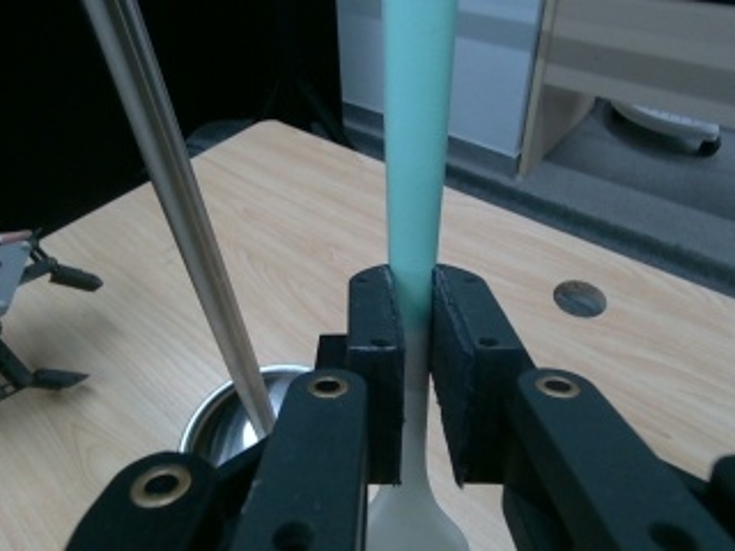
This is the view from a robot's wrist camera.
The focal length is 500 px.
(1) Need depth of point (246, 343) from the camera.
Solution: It's roughly 305 millimeters from the lens.
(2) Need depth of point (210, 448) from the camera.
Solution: It's roughly 391 millimeters from the lens.
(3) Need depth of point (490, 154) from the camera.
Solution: It's roughly 1664 millimeters from the lens.
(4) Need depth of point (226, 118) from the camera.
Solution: It's roughly 1721 millimeters from the lens.
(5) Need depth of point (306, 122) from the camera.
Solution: It's roughly 1710 millimeters from the lens.
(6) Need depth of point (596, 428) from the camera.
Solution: It's roughly 60 millimeters from the lens.
